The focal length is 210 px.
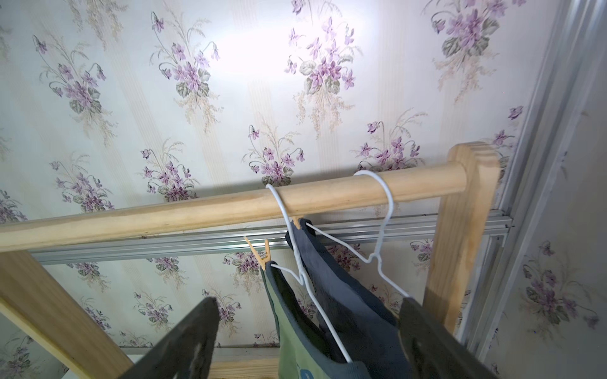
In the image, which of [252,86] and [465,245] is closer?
[465,245]

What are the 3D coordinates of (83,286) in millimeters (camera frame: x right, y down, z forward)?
(-635, 261, 608)

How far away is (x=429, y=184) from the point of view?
0.187 m

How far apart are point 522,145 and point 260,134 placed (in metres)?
0.444

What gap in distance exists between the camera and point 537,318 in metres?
0.380

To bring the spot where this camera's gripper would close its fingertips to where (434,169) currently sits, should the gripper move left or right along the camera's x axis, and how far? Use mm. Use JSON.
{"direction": "right", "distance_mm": 114}

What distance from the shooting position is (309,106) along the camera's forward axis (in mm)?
371

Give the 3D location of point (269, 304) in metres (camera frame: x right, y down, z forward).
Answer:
(-0.101, 0.300, 0.589)

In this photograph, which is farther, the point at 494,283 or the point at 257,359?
the point at 257,359

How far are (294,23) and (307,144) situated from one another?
0.177 meters

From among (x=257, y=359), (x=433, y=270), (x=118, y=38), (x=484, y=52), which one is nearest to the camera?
(x=433, y=270)

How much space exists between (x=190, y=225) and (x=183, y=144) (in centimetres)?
27.8

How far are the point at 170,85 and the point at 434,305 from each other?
0.519m

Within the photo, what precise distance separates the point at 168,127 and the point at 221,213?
31.0 centimetres

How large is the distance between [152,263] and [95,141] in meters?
0.305

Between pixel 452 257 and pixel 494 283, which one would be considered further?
pixel 494 283

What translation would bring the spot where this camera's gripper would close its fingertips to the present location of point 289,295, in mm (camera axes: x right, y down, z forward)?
(-26, 108, 243)

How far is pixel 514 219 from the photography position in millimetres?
377

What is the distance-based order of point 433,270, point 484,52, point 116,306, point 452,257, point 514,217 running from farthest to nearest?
point 116,306, point 514,217, point 484,52, point 433,270, point 452,257

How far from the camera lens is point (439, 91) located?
1.120 feet

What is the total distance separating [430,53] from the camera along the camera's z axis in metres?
0.321

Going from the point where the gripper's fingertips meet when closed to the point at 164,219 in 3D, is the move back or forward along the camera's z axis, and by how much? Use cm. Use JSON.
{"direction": "forward", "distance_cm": 10.7}

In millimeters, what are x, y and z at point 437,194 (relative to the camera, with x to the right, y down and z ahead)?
(119, 5, 192)

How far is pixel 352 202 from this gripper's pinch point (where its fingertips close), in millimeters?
114

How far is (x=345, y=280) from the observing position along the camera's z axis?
30.5 cm

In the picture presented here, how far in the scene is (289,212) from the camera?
19.8cm

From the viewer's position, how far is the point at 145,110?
15.70 inches
